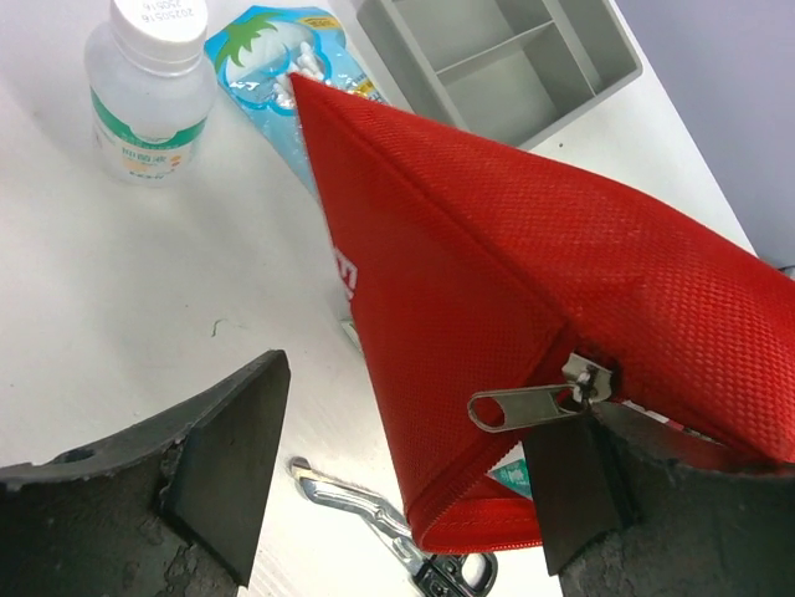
Which has less clearance from the photo's top edge, the white bottle near 150,71 or the red pouch near 492,258?
Options: the red pouch | the white bottle

the white bottle

If a robot cleared objects in order of distance from the camera, nearest first, would the white bottle near 150,71 be cleared before the red pouch near 492,258?
Options: no | yes

no

If a cord tied at the lens exactly reached the white bottle near 150,71, would it be too short for the red pouch near 492,258?
Options: no | yes

no

To carry something from the white bottle near 150,71 over to the red pouch near 492,258, which direction in the camera image does the arm travel, left or right?
Options: left | right

right

If the arm slides the white bottle near 150,71 to the right in the image, does that move it away from or toward the red pouch near 492,258?
Options: toward | away from

toward

